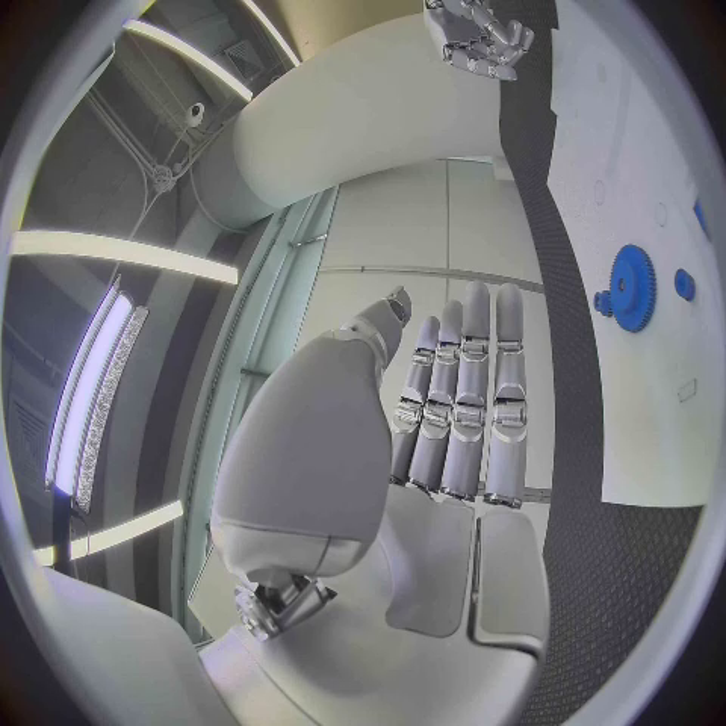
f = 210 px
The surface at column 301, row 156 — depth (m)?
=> approximately 1.103 m
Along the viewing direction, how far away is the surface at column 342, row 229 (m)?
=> approximately 1.515 m
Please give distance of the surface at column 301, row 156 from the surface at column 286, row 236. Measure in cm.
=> approximately 109.9 cm
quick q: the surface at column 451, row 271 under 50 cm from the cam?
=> no
